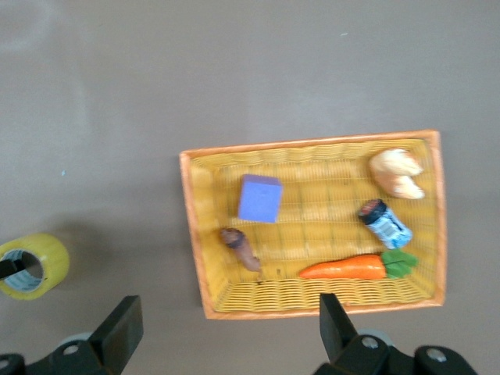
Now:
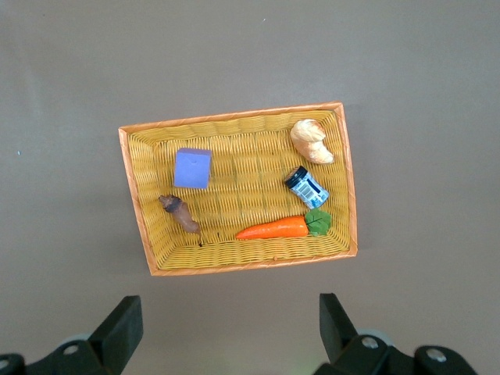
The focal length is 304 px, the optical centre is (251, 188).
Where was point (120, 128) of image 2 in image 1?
[182, 152]
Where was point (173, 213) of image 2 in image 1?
[235, 249]
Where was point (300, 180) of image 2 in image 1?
[380, 216]
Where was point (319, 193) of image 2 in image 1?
[402, 232]
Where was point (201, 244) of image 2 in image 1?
[259, 282]
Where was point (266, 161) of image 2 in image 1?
[337, 191]
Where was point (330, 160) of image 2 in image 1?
[420, 196]
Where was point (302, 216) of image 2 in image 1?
[377, 255]
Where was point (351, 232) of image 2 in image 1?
[437, 278]
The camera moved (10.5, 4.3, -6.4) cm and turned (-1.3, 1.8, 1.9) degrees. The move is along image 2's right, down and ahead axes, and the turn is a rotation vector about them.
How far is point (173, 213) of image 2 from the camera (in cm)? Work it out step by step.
Same point in image 1: (235, 249)
Lens distortion: small
With the camera's turn undone = (235, 249) rotated by (1.3, -1.8, -1.9) degrees = (227, 243)
Parallax in x = 227 - 173 = 54 px
Pixels from centre = 227 - 251 = -24 px
Depth = (focal length * move right - pixels from centre * move ahead) / parallax = (304 * 10.5 - (-24) * (-6.4)) / 54 = (3192 - 153.6) / 54 = 3038.4 / 54 = 56.3 cm
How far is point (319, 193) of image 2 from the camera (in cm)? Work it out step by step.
Same point in image 1: (402, 232)
Lens distortion: small
With the camera's turn undone = (402, 232) rotated by (1.3, -1.8, -1.9) degrees = (391, 220)
Parallax in x = 391 - 319 = 72 px
Pixels from centre = 391 - 251 = 140 px
Depth = (focal length * move right - pixels from centre * move ahead) / parallax = (304 * 10.5 - 140 * (-6.4)) / 72 = (3192 - (-896)) / 72 = 4088 / 72 = 56.8 cm
